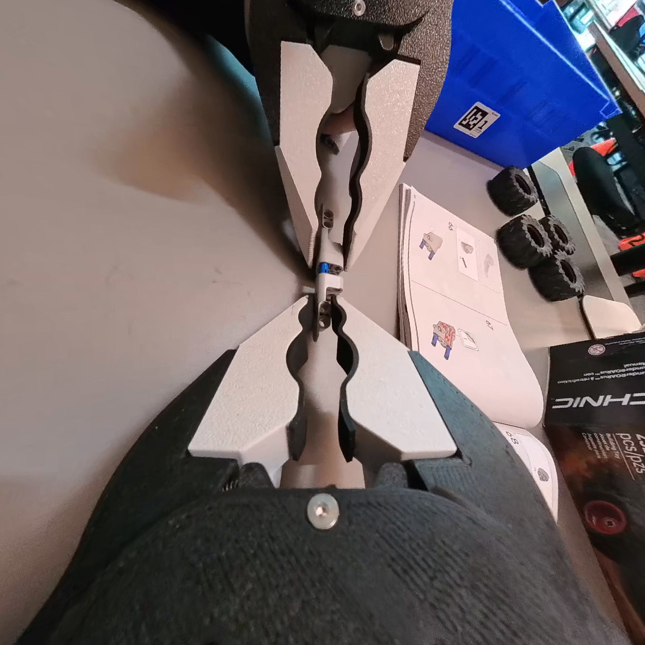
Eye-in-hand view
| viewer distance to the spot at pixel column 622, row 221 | 64.0 inches |
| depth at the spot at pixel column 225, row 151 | 7.0 inches |
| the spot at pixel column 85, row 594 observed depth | 1.7 inches |
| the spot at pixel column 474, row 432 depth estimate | 2.7 inches |
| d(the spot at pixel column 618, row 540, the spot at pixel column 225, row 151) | 15.2 inches |
